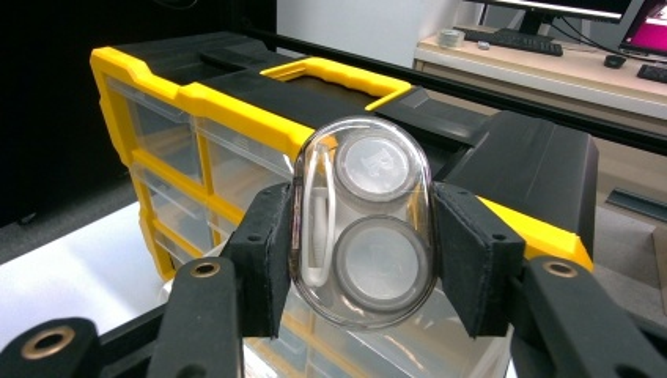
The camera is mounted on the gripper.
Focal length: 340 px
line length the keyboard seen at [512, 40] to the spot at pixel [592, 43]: 0.4 m
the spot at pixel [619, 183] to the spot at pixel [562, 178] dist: 1.3 m
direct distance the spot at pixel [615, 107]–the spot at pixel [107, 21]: 1.7 m
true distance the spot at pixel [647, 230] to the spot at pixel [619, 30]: 1.0 m
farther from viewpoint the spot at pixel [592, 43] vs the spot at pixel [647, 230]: the spot at pixel [647, 230]
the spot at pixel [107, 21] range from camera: 1.2 m
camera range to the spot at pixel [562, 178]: 0.2 m
